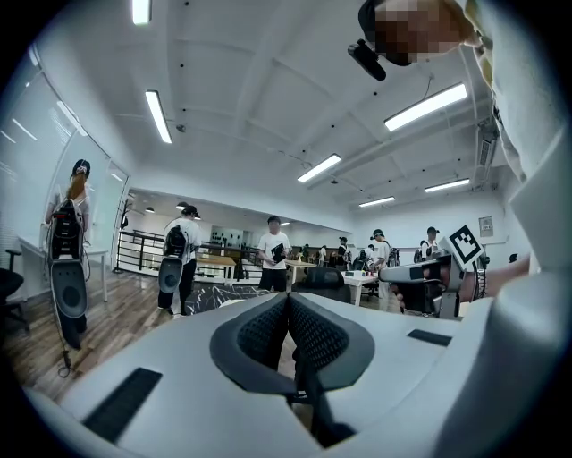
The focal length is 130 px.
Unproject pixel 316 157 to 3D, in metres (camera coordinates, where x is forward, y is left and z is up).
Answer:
(3.870, -0.931, 2.146)

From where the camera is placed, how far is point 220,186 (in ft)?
12.25

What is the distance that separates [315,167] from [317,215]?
115.40 inches

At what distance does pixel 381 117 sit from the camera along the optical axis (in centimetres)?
208.8

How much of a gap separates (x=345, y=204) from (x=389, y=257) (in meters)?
4.72

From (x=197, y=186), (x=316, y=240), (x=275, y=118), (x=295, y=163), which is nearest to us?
(x=275, y=118)

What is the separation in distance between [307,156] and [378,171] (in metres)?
2.40

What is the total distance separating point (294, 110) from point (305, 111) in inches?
9.62

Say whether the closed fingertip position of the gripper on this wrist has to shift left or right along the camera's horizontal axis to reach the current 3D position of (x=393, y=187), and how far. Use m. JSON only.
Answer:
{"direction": "right", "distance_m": 4.080}

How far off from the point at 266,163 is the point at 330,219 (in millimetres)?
3635

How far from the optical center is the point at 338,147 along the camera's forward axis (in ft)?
10.84

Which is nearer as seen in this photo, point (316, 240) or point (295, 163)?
point (295, 163)

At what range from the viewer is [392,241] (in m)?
5.01

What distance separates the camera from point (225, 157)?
3887 mm

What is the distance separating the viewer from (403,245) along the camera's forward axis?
4570 mm

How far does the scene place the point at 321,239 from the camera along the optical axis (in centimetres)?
718.8

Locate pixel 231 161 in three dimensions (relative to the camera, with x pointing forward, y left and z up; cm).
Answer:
(399.0, 179.6, 214.7)

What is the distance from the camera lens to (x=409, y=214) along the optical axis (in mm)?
4482

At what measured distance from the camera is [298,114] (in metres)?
2.60

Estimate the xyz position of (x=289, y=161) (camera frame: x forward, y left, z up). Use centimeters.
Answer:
(413.8, -7.5, 213.4)

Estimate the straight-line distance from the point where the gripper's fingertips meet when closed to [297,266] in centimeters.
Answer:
427.0

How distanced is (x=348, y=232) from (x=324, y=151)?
442.1cm

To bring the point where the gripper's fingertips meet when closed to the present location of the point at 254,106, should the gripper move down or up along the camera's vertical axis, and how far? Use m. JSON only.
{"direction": "up", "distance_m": 2.826}

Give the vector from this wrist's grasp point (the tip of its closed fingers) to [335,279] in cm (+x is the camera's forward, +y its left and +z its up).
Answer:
(104.6, -44.1, -43.2)

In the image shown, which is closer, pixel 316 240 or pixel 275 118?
pixel 275 118

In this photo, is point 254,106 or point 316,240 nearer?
point 254,106

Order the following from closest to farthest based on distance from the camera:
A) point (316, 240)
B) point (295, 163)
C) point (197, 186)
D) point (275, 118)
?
point (275, 118) → point (197, 186) → point (295, 163) → point (316, 240)
